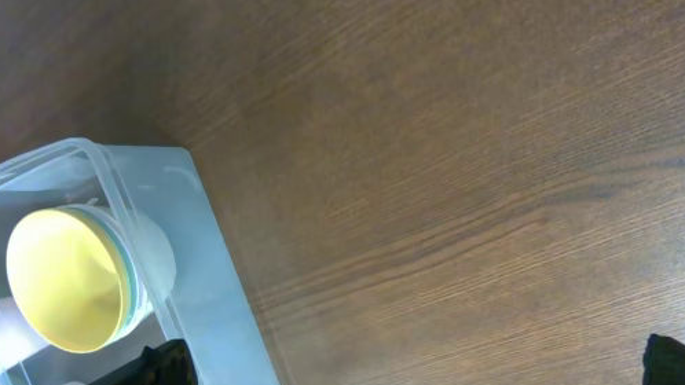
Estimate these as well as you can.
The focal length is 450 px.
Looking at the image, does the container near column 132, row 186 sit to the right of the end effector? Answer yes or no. No
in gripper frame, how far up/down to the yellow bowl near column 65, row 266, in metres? 0.125 metres down
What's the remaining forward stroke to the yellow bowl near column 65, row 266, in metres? 0.228 metres
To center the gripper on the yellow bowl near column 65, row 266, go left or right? Left
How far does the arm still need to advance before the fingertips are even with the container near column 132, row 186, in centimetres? 21.1 centimetres
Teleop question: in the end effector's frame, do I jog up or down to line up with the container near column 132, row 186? Down
